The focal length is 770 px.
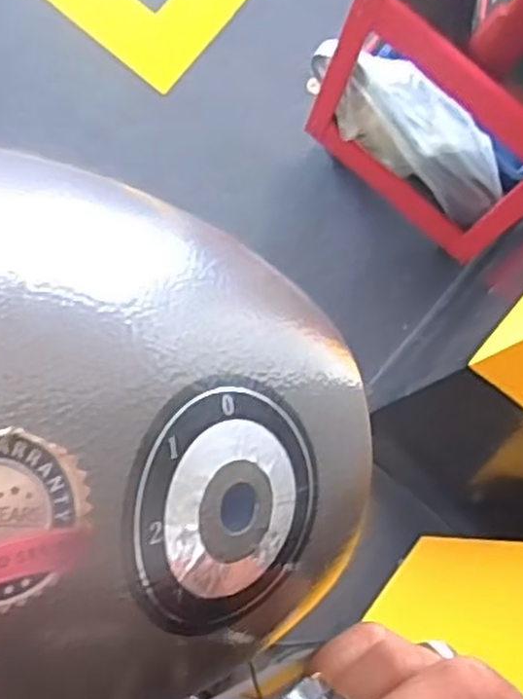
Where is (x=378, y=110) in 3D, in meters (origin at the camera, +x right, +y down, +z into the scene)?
(0.161, -0.332, 1.242)

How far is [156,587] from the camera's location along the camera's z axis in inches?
5.51

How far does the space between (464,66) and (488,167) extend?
230 millimetres

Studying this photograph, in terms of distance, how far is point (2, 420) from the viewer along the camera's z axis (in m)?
0.12

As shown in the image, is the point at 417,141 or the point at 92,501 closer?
the point at 92,501

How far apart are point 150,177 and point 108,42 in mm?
234

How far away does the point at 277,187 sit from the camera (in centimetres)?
150.6

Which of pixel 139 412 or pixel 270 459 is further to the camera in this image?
pixel 270 459

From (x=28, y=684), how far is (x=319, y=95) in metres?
1.20

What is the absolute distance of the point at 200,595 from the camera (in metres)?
0.15

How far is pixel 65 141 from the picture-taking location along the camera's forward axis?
60.21 inches

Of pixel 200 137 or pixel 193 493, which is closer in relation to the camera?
pixel 193 493

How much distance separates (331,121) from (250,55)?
0.26 meters

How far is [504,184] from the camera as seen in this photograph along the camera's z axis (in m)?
1.25

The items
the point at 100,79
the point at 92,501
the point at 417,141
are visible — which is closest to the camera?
the point at 92,501

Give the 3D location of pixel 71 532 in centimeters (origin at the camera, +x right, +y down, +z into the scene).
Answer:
(-3.3, 3.2, 12.8)

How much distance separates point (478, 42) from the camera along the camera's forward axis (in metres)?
1.02

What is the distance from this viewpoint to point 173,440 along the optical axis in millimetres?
143

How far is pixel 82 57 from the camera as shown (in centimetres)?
149.4

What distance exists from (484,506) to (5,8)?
122.3cm

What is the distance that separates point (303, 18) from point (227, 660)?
1.38 m

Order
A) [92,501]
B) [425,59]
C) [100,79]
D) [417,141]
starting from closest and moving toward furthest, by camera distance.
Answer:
1. [92,501]
2. [425,59]
3. [417,141]
4. [100,79]

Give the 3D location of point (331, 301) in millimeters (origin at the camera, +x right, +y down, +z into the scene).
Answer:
(122, -76, 1514)
